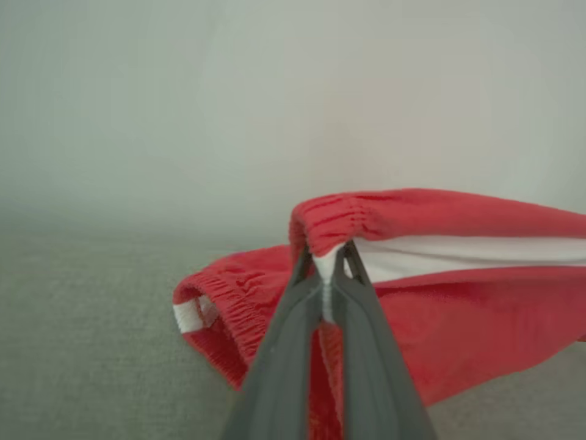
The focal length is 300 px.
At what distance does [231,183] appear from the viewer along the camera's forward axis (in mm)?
320

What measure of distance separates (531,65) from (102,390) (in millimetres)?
441

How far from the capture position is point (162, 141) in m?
0.281

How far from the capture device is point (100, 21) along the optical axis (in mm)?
218

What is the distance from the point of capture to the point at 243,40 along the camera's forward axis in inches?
9.39

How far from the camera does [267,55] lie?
0.247 meters

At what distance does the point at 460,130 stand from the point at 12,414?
1.332 feet

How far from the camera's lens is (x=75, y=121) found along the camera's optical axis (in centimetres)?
26.0

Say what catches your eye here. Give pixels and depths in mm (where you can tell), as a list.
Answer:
- red garment (483, 305)
- gathered waistband (336, 220)
- plain pale wall (324, 91): 273 mm

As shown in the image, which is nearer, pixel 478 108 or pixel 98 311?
pixel 98 311

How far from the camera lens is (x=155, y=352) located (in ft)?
0.536

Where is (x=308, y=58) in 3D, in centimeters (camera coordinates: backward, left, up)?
(-25.3, -1.3, 14.0)

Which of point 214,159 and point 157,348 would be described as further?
point 214,159

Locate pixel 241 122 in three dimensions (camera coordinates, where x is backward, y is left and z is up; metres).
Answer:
(-0.280, 0.048, 0.091)

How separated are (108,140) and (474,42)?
350mm

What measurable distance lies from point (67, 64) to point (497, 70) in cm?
38.7

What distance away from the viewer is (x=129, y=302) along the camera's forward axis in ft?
0.607

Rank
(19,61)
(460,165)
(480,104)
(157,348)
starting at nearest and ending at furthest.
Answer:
(157,348), (19,61), (480,104), (460,165)
